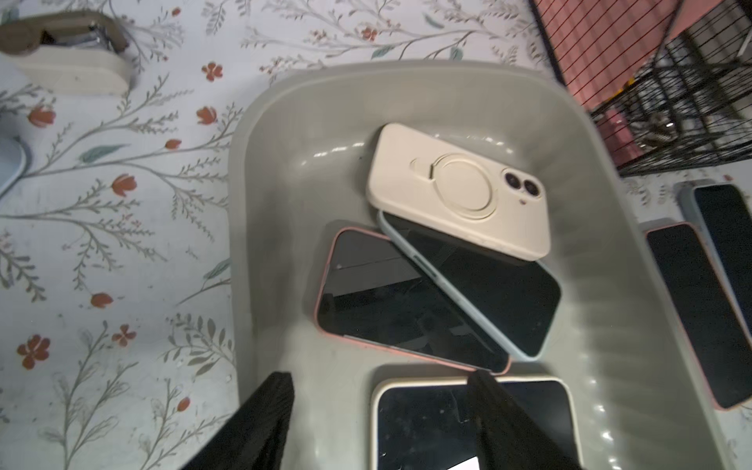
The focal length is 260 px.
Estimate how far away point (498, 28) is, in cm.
29.5
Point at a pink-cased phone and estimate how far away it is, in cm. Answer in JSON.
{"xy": [460, 366], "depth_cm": 18.7}
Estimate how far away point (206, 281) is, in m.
0.183
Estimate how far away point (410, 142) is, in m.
0.207
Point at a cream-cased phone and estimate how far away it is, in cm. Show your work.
Position in the image: (434, 183)
Edge pixels: (372, 160), (548, 223)
Apparent size = sqrt((548 - 372)**2 + (223 - 160)**2) = 187 px
Real size ~ 14.9 cm
Depth = focal length * real size / apparent size = 260 * 14.9 / 187 = 20.7 cm
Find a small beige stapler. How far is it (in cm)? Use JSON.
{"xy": [64, 47], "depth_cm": 17.7}
